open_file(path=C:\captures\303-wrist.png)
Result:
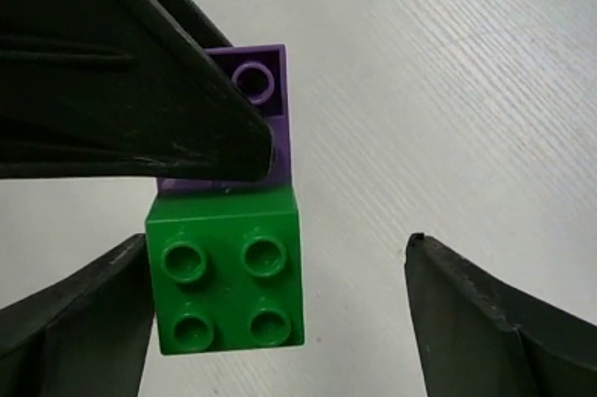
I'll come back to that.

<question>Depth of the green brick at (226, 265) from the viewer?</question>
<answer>Approximately 120 mm</answer>
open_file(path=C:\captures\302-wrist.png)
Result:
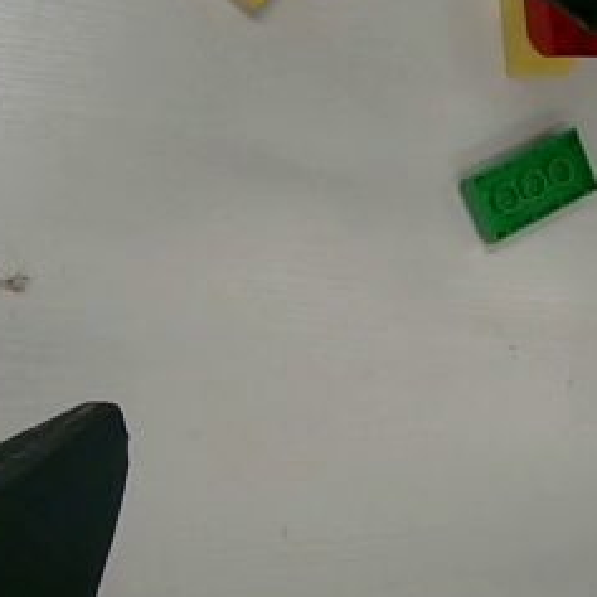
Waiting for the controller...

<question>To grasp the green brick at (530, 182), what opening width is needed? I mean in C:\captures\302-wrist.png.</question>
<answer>Approximately 33 mm</answer>
